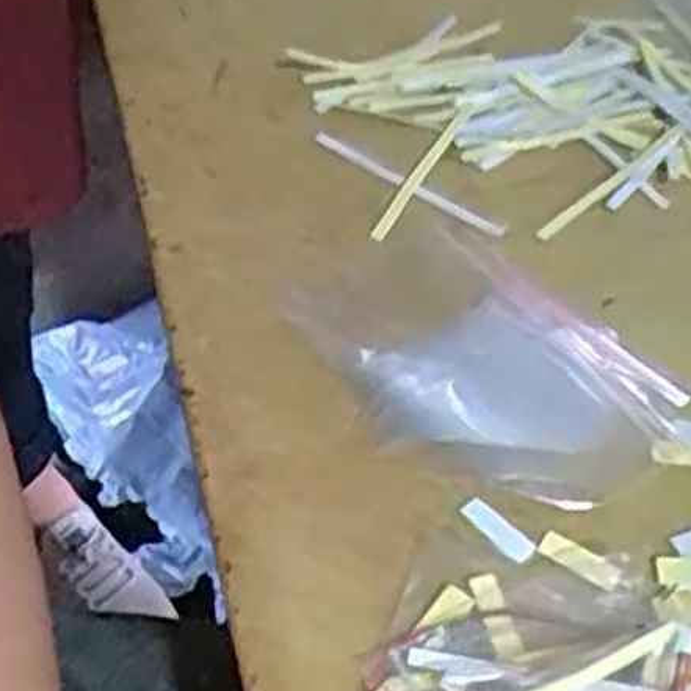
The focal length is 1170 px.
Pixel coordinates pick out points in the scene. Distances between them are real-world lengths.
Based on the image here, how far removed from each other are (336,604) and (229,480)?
6.1 cm

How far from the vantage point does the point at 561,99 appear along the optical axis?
21.91 inches

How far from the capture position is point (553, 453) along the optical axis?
43.0 centimetres

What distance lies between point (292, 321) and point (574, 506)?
131 millimetres

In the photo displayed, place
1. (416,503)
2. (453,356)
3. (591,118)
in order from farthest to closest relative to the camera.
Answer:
(591,118) → (453,356) → (416,503)

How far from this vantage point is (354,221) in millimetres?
504

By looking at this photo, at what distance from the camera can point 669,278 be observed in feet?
1.638

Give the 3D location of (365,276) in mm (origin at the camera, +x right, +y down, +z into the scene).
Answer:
(8, -29, 484)

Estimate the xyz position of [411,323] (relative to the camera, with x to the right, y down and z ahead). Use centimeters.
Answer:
(2.6, -0.9, 46.6)

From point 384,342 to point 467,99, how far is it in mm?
168

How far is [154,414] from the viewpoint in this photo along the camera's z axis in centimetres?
130.7

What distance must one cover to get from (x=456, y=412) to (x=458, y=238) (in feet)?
0.308

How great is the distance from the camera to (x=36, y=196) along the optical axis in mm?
804

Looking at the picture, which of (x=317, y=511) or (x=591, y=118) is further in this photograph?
(x=591, y=118)

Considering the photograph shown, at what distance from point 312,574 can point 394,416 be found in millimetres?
72

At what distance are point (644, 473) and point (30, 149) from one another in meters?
0.522

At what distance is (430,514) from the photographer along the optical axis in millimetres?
411

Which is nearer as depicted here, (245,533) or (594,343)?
(245,533)

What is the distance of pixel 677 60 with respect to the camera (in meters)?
0.591

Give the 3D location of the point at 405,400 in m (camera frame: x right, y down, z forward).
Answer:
(0.022, 0.020, 0.438)

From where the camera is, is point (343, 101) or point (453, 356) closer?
point (453, 356)

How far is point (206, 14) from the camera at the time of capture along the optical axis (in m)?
0.604

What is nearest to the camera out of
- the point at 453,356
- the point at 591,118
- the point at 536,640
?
the point at 536,640
